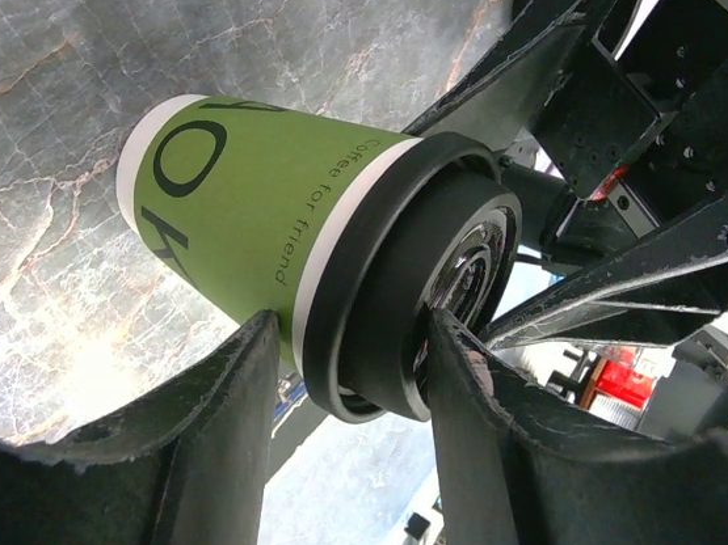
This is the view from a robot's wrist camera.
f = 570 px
By how much, and which way, is the lidless green cup at column 268, row 189 off to the side of the gripper? Tell me briefly.

Estimate: 2.1 cm left.

What distance separates the lidless green cup at column 268, row 189 from the camera? Tell me briefly.

Somewhere near 15.1 cm.

